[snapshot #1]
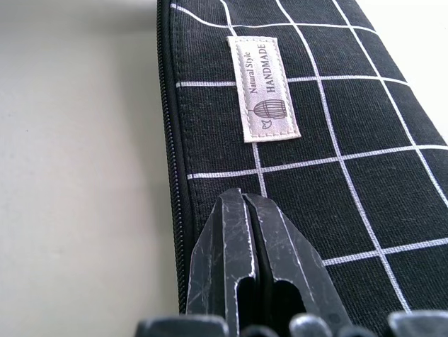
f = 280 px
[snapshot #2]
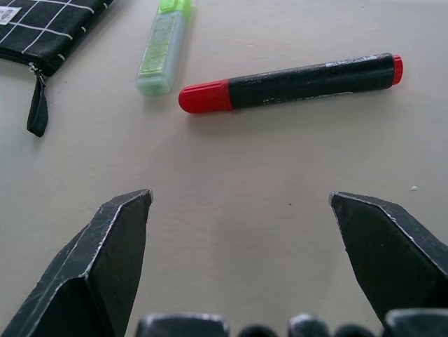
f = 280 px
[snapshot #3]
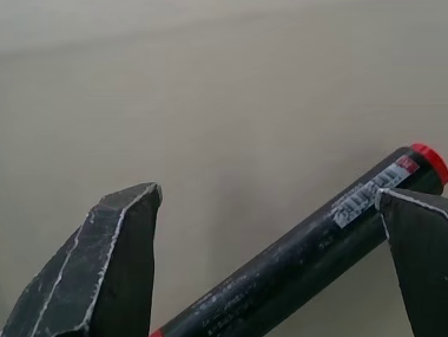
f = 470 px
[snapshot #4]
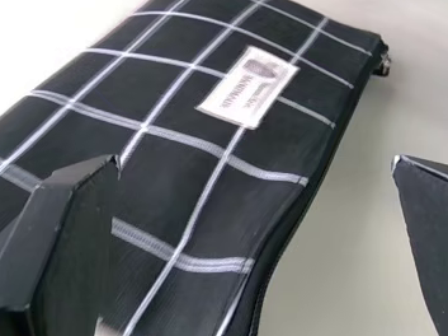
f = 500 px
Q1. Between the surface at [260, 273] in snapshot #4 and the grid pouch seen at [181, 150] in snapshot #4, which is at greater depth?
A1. the grid pouch seen at [181, 150] in snapshot #4

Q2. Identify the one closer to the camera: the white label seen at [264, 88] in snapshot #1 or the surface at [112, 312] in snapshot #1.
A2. the surface at [112, 312] in snapshot #1

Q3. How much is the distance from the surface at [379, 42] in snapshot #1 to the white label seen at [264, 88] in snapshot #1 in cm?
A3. approximately 9.5 cm

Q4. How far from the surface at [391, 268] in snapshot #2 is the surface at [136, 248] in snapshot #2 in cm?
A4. approximately 6.9 cm

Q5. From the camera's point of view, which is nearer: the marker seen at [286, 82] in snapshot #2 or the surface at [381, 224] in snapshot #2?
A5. the surface at [381, 224] in snapshot #2

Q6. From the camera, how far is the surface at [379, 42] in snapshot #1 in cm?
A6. approximately 17.0 cm

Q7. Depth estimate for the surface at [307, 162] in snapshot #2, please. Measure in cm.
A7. approximately 13.9 cm

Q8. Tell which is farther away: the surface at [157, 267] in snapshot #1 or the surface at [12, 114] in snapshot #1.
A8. the surface at [12, 114] in snapshot #1

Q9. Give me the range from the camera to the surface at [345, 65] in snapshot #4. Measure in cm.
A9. approximately 26.6 cm

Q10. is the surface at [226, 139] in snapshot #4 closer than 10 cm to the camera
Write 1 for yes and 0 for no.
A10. 0

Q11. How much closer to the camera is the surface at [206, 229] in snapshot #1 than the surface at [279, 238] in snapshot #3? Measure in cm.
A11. 5.4 cm

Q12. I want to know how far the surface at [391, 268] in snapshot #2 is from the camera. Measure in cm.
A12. approximately 6.9 cm

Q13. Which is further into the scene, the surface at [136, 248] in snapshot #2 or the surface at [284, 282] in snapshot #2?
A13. the surface at [284, 282] in snapshot #2

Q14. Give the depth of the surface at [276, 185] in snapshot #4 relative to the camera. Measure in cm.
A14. approximately 19.8 cm

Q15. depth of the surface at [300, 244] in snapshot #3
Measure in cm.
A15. approximately 11.7 cm

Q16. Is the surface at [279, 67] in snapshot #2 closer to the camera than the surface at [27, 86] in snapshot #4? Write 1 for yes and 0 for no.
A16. 1

